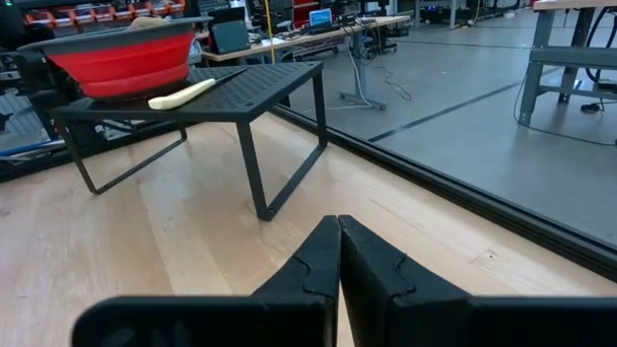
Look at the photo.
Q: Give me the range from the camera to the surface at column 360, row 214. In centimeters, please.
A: 37.5 centimeters
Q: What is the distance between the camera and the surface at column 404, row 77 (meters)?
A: 3.956 meters
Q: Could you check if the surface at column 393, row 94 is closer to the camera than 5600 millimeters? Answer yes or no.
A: yes
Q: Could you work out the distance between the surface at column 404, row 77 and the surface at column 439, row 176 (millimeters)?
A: 3873 millimeters
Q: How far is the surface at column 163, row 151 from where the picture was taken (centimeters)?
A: 60.7 centimeters
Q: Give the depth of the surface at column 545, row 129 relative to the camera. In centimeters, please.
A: 235.0 centimeters
